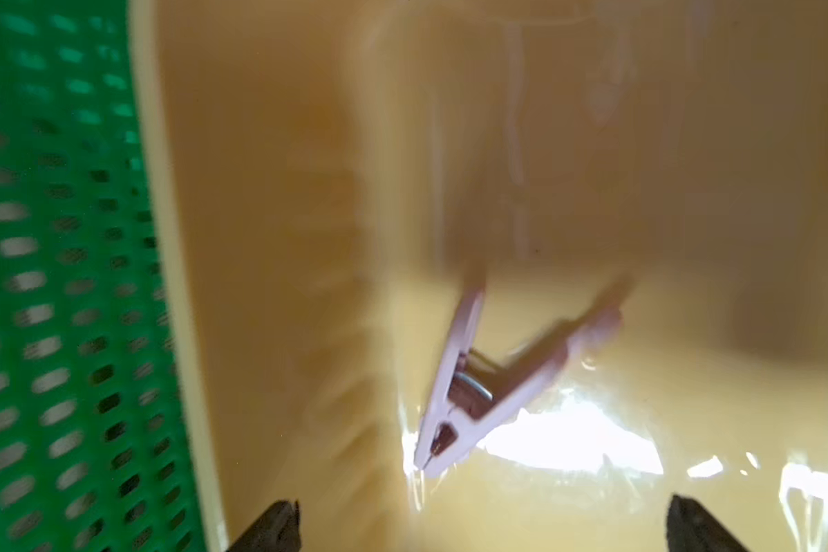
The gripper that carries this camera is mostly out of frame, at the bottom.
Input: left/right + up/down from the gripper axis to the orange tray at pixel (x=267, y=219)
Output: left by 5.2 cm; up by 4.7 cm
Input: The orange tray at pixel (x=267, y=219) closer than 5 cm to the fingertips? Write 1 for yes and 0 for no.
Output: 0
